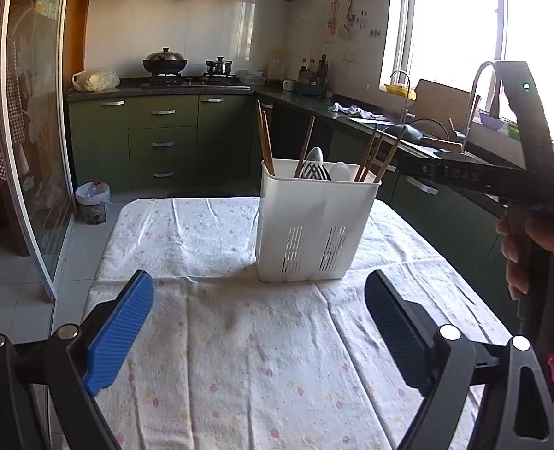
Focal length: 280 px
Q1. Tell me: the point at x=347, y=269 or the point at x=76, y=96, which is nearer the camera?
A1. The point at x=347, y=269.

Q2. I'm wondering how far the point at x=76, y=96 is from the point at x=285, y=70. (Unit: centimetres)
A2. 173.9 centimeters.

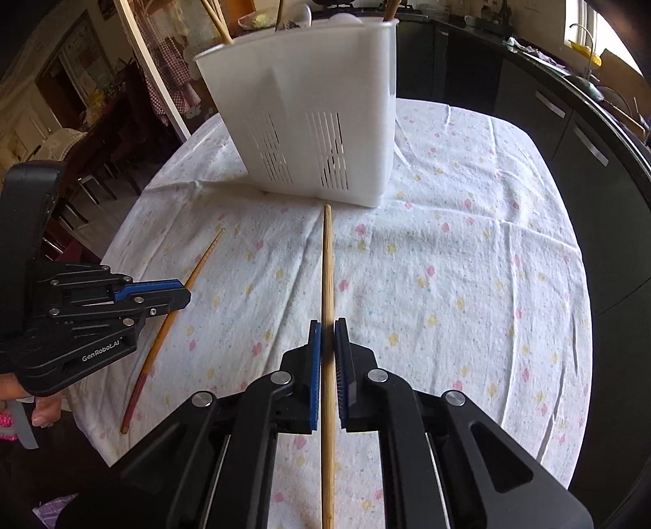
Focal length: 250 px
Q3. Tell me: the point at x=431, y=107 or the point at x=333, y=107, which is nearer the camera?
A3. The point at x=333, y=107.

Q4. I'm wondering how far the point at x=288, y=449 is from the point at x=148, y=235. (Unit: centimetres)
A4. 28.1 centimeters.

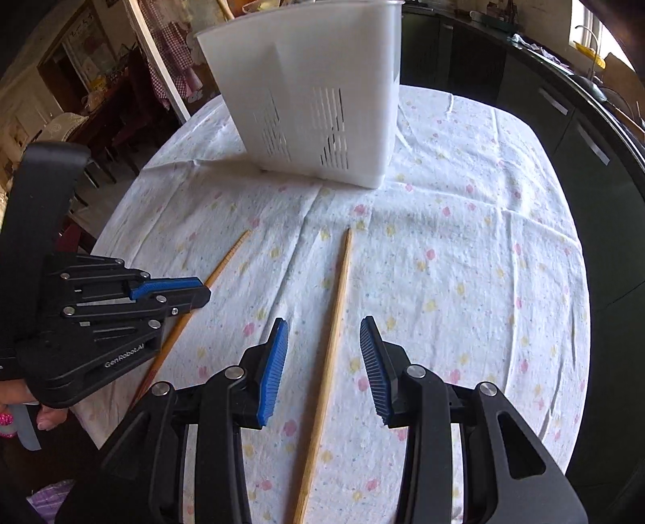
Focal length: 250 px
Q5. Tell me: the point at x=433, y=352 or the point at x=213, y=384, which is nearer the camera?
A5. The point at x=213, y=384.

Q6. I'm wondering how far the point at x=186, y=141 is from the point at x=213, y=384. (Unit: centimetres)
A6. 37.3 centimeters.

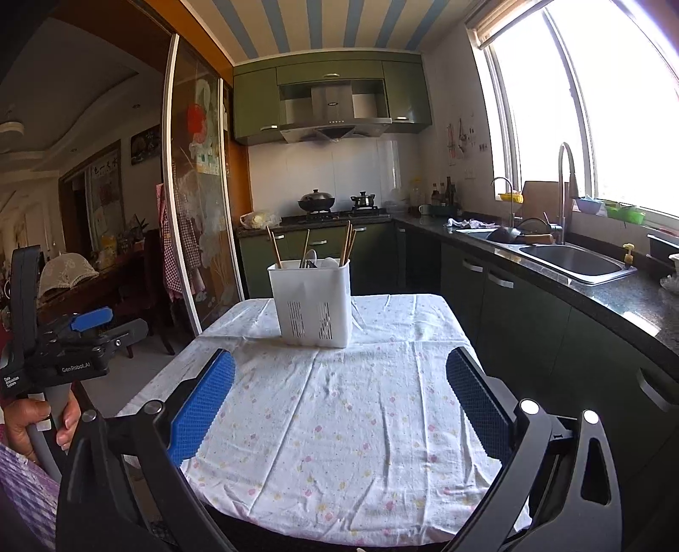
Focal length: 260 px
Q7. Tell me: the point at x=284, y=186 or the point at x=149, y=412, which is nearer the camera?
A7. The point at x=149, y=412.

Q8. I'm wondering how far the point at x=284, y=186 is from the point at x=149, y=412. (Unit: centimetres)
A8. 257.3 centimeters.

